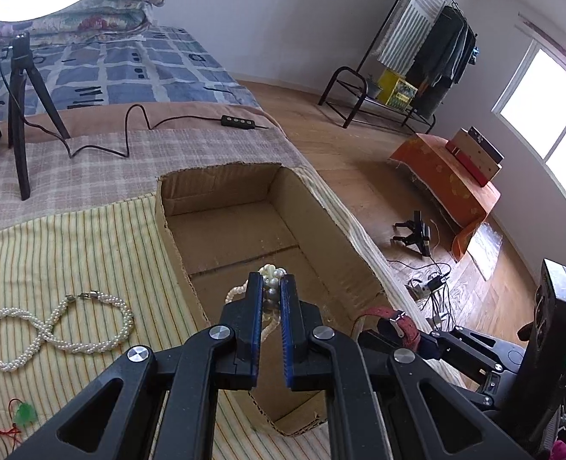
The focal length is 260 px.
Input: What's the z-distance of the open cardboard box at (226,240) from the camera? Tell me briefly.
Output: Close to 0.291m.
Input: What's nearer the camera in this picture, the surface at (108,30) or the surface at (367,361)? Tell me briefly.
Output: The surface at (367,361) sits closer.
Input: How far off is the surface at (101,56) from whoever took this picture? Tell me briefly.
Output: Around 0.529m.
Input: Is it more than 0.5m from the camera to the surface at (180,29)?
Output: Yes.
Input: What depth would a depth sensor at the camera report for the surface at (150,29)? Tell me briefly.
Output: Approximately 0.887m.
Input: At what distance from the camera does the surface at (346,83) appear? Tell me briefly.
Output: Depth: 1.686m.
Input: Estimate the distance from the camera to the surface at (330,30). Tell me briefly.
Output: About 1.507m.
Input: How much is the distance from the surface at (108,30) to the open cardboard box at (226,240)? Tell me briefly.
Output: About 0.966m apart.
